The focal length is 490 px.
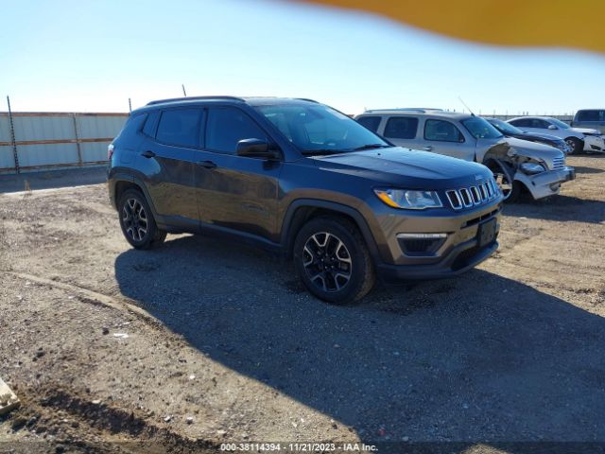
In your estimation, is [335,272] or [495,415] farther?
[335,272]

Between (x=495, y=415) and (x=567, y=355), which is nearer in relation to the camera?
(x=495, y=415)

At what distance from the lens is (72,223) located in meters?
8.26

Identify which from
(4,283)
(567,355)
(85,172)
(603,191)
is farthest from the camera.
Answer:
(85,172)

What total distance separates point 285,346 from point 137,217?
11.1 feet

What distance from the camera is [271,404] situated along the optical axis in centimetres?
303

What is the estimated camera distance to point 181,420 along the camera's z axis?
9.46ft

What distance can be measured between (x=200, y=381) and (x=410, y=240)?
76.4 inches

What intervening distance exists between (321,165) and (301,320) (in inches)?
53.6

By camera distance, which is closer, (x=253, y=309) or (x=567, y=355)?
(x=567, y=355)

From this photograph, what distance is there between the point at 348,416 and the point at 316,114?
3391 millimetres

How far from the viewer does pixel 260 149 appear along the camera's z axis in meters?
4.43

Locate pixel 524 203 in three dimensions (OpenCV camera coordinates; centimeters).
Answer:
(437, -46, 962)

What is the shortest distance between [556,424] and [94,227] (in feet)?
23.5

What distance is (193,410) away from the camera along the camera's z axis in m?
2.96

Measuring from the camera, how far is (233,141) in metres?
5.03

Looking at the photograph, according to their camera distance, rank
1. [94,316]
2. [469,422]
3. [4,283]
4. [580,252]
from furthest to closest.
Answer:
[580,252]
[4,283]
[94,316]
[469,422]

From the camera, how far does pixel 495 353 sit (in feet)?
11.9

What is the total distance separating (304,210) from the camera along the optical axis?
4477 mm

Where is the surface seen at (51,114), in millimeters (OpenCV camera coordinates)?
(-9064, -4045, 17625)

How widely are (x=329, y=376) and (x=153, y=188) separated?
11.4 feet

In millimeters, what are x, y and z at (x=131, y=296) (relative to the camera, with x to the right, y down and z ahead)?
(-1667, 679, 4770)

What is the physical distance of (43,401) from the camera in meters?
3.11
